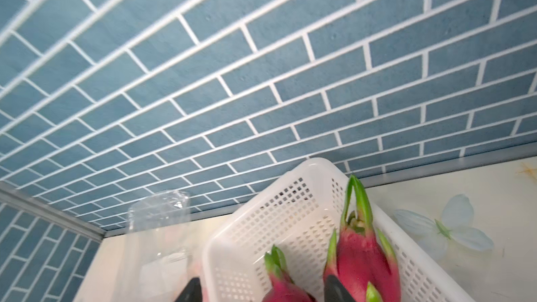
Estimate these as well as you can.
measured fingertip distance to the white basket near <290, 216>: 334 millimeters.
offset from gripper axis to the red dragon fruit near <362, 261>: Right 127 millimeters and down 144 millimeters.
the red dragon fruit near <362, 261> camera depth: 278 millimeters.
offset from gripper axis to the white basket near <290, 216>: Right 60 millimeters and down 193 millimeters.
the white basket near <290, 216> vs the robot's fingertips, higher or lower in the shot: Higher.
